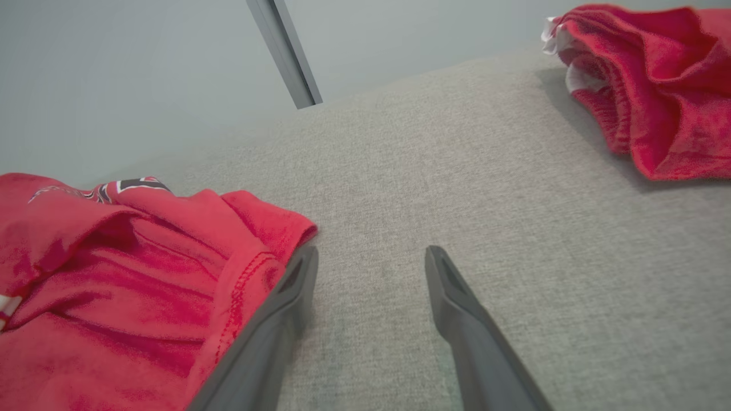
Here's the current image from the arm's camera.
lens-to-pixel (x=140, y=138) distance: 28in
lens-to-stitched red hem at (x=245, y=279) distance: 4in
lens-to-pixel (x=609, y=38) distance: 6in
